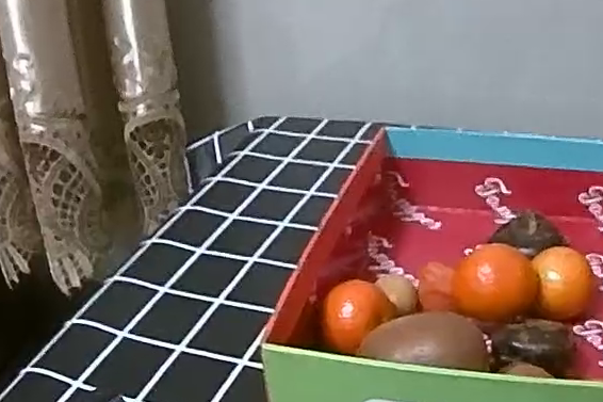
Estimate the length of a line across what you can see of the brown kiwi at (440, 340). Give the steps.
Real size ≈ 5.6 cm
Edges: (368, 334), (488, 344)
Apparent size = √((488 - 368)² + (344 - 334)²) = 120 px
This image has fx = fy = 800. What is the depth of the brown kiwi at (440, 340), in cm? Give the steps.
Distance from the camera = focal length · real size / apparent size = 800 · 5.6 / 120 = 37.3 cm
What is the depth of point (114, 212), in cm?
74.3
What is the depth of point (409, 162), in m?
0.540
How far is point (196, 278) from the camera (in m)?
0.487
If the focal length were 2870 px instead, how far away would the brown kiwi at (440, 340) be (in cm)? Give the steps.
Distance from the camera = focal length · real size / apparent size = 2870 · 5.6 / 120 = 133.9 cm
